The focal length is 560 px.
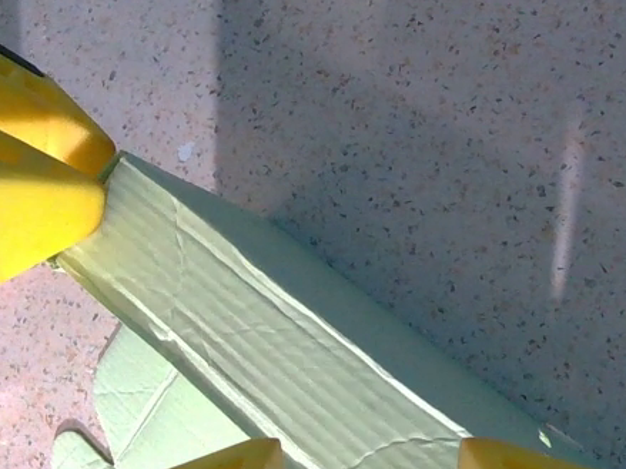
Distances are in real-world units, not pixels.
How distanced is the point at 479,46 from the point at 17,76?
0.170m

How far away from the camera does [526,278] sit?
0.699 ft

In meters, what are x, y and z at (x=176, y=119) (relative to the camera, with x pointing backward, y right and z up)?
(-0.285, -0.067, 0.057)

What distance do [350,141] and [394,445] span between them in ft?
0.500

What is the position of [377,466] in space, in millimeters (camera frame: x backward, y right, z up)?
(-125, 15, -53)

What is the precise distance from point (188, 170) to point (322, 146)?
70 mm

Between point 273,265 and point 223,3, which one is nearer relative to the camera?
point 273,265

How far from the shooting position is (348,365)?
0.131 m

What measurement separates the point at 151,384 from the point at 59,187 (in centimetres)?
15.1

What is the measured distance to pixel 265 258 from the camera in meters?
0.161

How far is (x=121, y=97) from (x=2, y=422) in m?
0.183

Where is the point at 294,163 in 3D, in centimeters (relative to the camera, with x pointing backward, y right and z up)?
(-25.7, -0.8, 3.2)

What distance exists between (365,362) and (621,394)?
0.409 feet

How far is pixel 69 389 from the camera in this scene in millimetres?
290

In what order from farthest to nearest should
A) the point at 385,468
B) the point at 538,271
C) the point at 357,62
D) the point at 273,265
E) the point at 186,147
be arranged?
the point at 186,147 → the point at 357,62 → the point at 538,271 → the point at 273,265 → the point at 385,468

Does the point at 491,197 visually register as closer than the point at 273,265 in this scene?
No

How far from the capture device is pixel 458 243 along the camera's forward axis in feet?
0.738

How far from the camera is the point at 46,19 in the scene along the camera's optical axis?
0.325m

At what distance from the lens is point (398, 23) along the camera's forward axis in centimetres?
24.6

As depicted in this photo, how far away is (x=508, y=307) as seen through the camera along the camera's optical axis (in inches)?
8.45

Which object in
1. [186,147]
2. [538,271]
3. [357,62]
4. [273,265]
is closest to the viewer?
[273,265]

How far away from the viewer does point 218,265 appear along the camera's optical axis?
0.489 feet

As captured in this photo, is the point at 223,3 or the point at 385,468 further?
the point at 223,3
